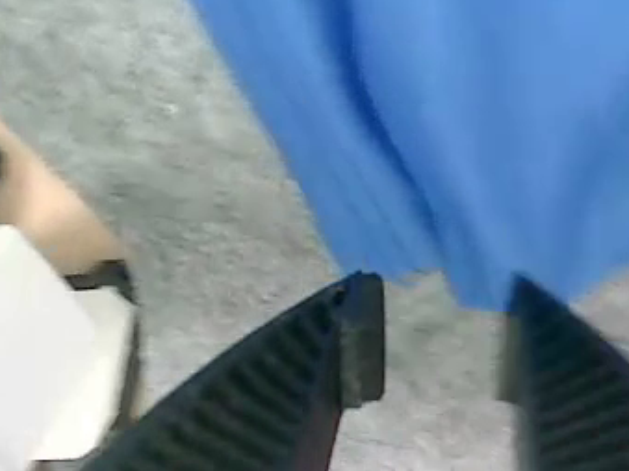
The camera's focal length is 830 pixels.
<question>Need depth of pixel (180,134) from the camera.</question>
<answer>0.213 metres</answer>
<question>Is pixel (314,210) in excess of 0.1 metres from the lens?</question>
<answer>yep</answer>
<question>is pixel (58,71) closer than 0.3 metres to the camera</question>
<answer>yep</answer>
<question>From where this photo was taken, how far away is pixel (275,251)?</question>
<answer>0.226 metres</answer>
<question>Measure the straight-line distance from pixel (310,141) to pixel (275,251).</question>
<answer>0.036 metres</answer>
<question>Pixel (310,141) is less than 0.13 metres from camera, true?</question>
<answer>nope</answer>
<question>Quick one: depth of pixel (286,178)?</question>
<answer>0.213 metres</answer>
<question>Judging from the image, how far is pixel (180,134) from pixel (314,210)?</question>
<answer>0.038 metres</answer>
